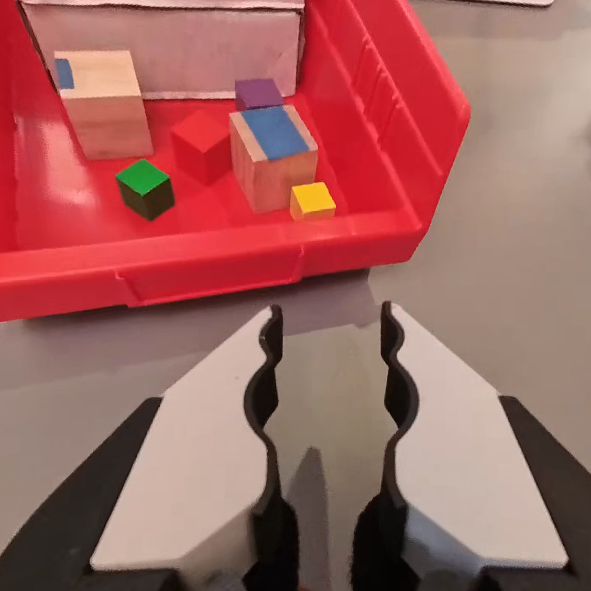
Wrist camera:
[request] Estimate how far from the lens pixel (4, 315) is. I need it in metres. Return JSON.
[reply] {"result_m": 0.183}
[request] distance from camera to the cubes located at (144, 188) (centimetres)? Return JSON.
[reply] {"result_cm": 24.4}
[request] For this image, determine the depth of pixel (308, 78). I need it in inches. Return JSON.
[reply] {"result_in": 12.6}
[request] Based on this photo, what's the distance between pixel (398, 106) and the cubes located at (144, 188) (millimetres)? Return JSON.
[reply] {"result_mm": 137}
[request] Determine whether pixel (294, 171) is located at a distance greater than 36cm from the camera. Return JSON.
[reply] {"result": false}
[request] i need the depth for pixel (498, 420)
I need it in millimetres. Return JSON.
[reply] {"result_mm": 81}
